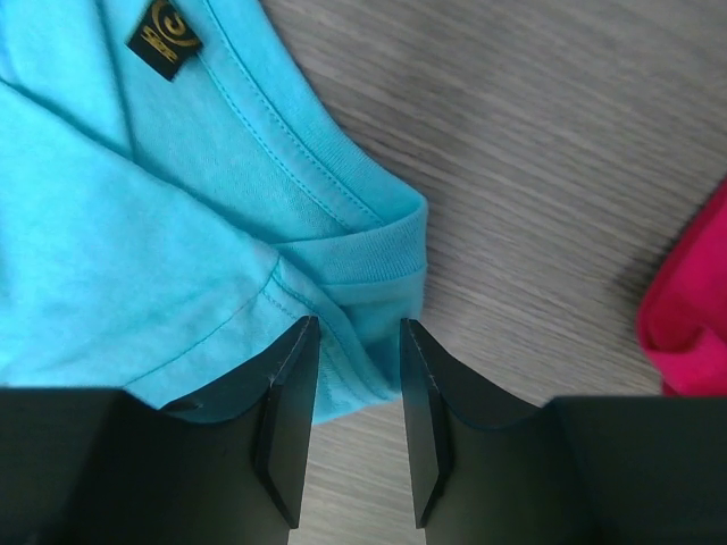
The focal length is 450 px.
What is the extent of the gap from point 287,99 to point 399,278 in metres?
0.065

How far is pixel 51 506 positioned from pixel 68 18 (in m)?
0.139

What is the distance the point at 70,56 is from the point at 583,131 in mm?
151

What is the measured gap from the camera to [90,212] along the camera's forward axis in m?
0.140

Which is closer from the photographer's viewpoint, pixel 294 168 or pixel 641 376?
pixel 294 168

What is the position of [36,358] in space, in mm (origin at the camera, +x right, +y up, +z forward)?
(-119, -31, 159)

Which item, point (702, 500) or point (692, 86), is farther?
point (692, 86)

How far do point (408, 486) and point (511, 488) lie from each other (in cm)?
16.2

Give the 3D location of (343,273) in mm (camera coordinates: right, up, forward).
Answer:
(-7, 0, 147)

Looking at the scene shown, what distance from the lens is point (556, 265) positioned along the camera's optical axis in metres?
0.152

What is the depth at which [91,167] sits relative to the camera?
134 millimetres

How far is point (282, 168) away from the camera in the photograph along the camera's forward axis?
0.138 meters

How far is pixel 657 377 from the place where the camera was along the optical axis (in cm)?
17.0

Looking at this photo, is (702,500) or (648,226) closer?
(702,500)

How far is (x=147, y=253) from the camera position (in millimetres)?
146

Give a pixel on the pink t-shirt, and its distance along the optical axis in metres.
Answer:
(692, 307), 0.135 metres

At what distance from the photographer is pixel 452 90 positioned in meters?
0.131

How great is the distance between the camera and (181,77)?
0.129 metres
